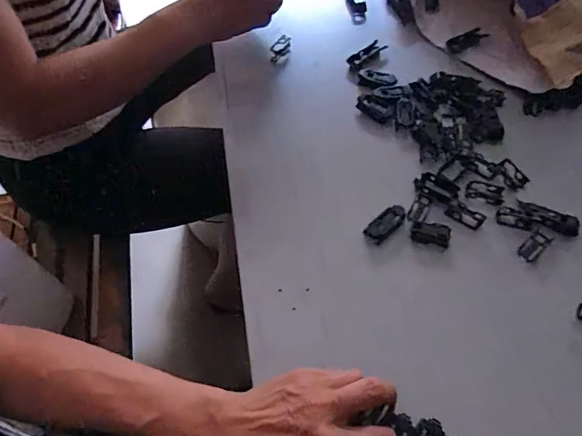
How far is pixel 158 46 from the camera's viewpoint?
0.499m

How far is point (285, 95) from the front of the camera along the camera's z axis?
0.563m

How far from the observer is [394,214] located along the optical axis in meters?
0.466

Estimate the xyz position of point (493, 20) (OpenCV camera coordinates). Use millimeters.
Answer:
(281, -274, 610)

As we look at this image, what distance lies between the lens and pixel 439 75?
58.9 cm

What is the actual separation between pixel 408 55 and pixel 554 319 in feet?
1.277

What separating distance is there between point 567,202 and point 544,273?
10.2cm

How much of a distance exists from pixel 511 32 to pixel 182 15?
1.398ft

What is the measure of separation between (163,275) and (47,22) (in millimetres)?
610

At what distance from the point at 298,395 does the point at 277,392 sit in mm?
19

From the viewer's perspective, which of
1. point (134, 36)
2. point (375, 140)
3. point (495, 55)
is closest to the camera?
point (134, 36)

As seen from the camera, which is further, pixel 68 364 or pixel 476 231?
pixel 476 231

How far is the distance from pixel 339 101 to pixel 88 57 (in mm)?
294

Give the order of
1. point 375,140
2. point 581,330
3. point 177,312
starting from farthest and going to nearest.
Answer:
1. point 177,312
2. point 375,140
3. point 581,330

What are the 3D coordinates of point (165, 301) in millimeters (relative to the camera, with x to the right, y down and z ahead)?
(-284, 190, 994)

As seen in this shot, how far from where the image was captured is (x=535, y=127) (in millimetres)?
547

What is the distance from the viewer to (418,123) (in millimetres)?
539

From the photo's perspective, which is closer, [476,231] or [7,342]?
[7,342]

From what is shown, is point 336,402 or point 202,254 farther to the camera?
point 202,254

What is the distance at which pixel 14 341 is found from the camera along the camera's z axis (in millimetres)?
332

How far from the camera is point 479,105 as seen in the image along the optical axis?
55.9 cm

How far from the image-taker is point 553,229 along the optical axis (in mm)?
468

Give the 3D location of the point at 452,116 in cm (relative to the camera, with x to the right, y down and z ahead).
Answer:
(20.4, -12.8, 55.3)
